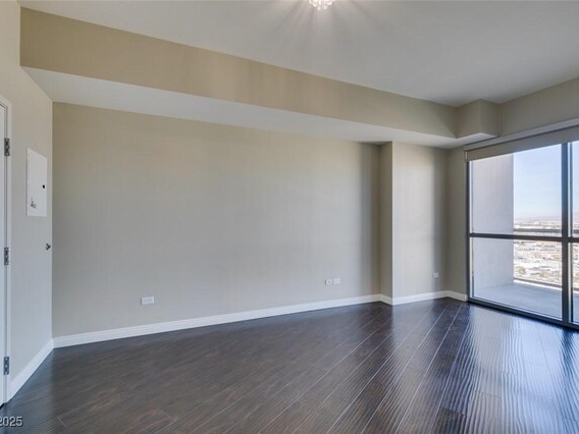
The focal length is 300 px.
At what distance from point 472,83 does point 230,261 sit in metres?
3.91

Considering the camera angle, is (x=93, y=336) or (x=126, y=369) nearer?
(x=126, y=369)

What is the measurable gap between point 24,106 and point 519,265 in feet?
20.8

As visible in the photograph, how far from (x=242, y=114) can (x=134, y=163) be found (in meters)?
1.42

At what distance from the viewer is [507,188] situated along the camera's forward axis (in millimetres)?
4773

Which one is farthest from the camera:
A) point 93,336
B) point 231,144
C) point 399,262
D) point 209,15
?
point 399,262

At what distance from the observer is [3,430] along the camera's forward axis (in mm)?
2049

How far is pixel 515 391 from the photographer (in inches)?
97.5

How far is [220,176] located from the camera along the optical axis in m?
4.08

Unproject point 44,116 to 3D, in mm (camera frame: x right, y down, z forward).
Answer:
(-2440, -999, 3037)

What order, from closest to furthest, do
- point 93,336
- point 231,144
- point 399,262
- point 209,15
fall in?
1. point 209,15
2. point 93,336
3. point 231,144
4. point 399,262

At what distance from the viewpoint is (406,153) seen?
507cm

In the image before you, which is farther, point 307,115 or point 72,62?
point 307,115

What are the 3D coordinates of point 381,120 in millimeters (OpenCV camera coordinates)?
(1244, -1297, 4077)

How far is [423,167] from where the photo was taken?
17.2 feet

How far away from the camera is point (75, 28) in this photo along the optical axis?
2.65 meters

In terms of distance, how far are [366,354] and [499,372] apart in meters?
1.20

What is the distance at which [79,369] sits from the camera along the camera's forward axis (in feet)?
9.32

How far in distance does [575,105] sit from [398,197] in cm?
237

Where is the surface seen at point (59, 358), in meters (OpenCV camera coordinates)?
(-2.30, 1.42, 3.06)

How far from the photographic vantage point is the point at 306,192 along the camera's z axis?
4.66 meters

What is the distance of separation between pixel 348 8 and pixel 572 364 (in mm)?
3912

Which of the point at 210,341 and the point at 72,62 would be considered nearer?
the point at 72,62
